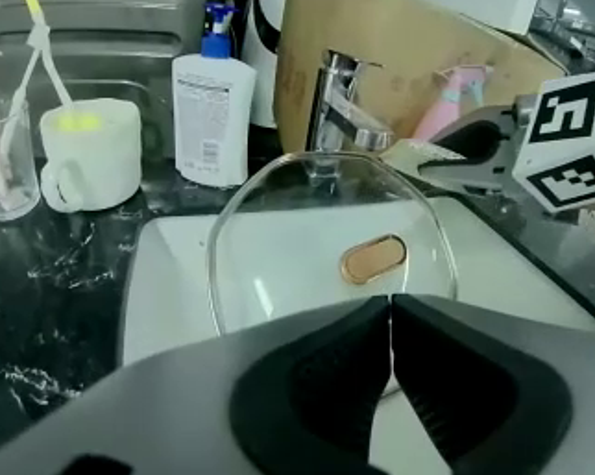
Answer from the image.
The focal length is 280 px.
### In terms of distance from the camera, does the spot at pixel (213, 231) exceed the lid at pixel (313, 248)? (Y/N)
N

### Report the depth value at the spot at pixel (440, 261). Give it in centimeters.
About 35 cm from the camera.

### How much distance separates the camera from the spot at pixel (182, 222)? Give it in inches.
13 in, roughly.

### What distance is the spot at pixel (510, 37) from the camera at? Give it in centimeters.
About 30 cm.

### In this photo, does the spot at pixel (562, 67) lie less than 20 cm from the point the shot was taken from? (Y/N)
N

